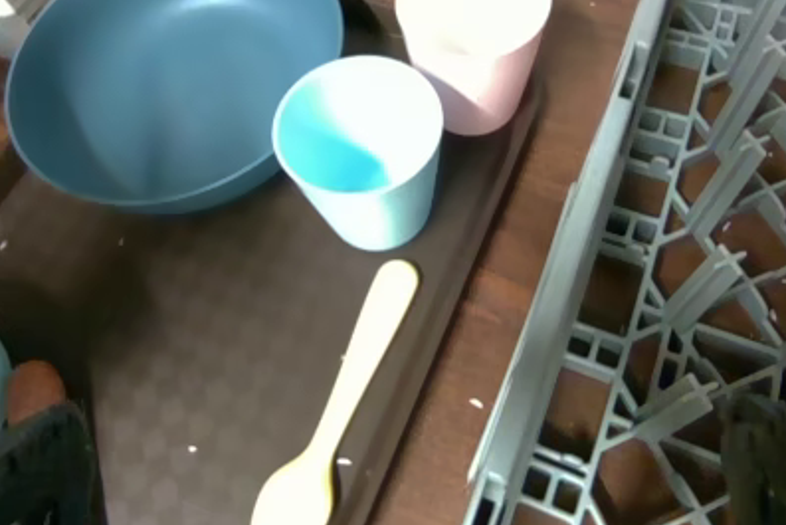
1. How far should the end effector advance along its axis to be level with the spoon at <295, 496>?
143 millimetres
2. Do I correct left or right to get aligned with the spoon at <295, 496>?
left
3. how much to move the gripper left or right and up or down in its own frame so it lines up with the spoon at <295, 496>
46 millimetres left and 167 millimetres down
